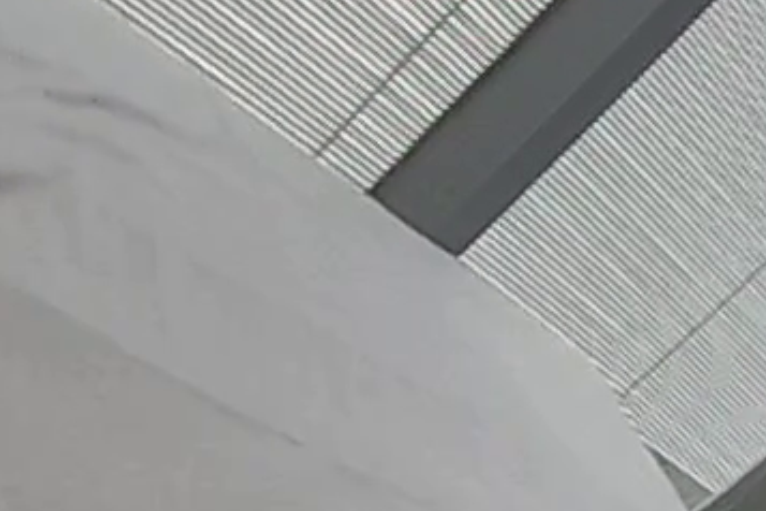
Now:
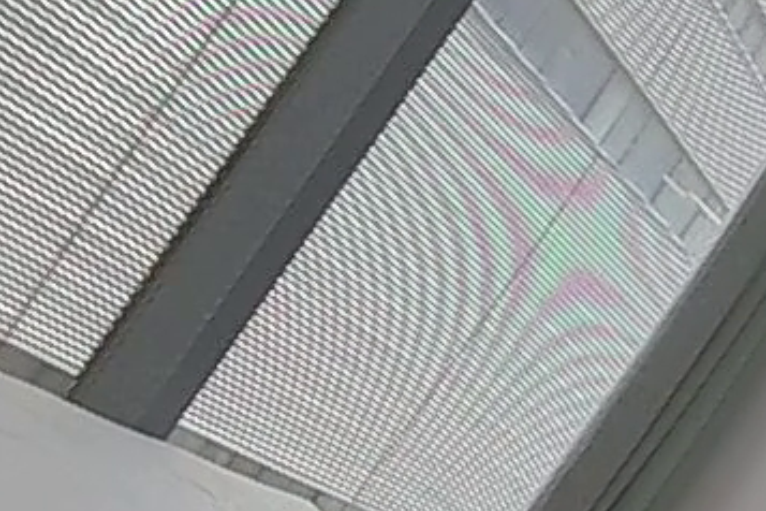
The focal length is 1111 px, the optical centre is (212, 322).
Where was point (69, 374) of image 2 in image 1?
[372, 173]
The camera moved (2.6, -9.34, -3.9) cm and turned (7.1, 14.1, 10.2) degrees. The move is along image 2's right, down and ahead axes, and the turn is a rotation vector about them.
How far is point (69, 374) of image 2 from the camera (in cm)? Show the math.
In image 1: (372, 173)
Lens distortion: small
Corrected for the turn = (372, 173) rotated by (-7.1, -14.1, -10.2) degrees = (82, 310)
Disparity in y = 310 − 374 = -64 px
Pixels from centre = 310 − 322 = -12 px
Depth = (focal length × move down − pixels from centre × move ahead) ÷ disparity = (1111 × (-9.34) − (-12) × (-3.9)) ÷ (-64) = (-10376.74 − 46.8) ÷ (-64) = -10423.54 ÷ (-64) = 162.9 cm
